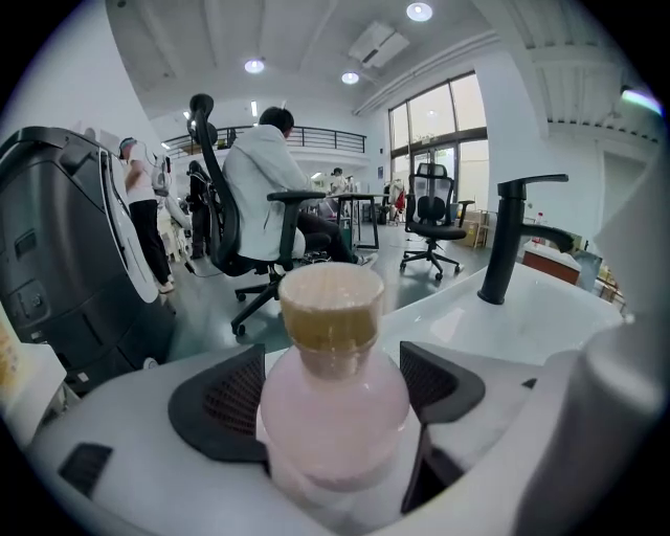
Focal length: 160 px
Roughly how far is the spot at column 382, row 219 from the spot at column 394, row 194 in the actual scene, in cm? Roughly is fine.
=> 101 cm.
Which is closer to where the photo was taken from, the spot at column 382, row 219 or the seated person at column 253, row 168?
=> The seated person at column 253, row 168.
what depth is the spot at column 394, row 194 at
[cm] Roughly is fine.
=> 463 cm.
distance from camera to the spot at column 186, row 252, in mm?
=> 2551 mm.
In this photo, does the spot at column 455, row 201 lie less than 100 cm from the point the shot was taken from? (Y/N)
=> N.
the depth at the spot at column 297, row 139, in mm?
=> 4523 mm.
